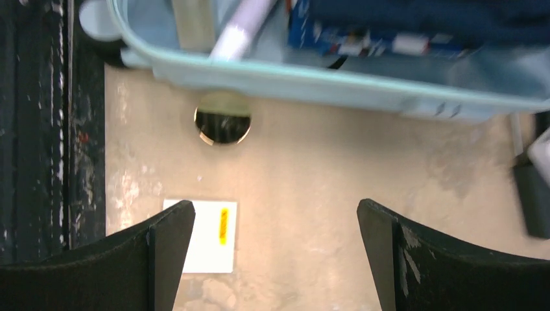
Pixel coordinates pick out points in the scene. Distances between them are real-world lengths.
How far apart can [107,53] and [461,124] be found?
427 mm

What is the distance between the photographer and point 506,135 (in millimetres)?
389

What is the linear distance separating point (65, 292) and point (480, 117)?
1.090 feet

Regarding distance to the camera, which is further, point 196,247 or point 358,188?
point 358,188

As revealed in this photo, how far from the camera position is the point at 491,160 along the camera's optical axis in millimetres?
383

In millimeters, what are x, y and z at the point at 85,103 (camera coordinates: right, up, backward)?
(-216, 62, -310)

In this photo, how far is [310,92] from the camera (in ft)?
0.881

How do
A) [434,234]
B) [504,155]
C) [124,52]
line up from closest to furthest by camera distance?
[434,234] < [124,52] < [504,155]

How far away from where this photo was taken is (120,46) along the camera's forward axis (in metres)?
0.259

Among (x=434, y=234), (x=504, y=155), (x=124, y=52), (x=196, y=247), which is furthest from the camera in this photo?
(x=504, y=155)

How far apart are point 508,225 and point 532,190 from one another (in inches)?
2.17

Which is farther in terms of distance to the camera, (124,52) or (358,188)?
(358,188)

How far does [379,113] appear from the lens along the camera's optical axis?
356 millimetres

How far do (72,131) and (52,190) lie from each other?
0.066m

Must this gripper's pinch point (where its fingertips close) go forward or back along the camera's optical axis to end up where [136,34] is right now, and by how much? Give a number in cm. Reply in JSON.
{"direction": "forward", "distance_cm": 6.5}

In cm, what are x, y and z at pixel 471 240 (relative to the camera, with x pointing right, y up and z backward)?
(25.6, -10.9, -37.2)

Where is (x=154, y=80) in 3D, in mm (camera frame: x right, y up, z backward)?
(-139, 87, -307)

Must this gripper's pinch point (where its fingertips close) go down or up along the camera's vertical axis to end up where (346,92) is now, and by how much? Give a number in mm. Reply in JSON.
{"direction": "up", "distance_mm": 86}

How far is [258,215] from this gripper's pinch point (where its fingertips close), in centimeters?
18.0

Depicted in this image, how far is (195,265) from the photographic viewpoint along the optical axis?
30.2 centimetres

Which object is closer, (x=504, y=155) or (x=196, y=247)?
(x=196, y=247)

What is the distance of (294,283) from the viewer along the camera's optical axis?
327mm

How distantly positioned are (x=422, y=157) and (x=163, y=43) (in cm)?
32.7

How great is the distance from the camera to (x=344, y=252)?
0.339m

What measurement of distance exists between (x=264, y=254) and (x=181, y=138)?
0.161 metres

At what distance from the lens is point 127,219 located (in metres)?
0.297

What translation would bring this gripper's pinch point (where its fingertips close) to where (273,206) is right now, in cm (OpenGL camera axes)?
(-0.6, -2.8, -17.8)
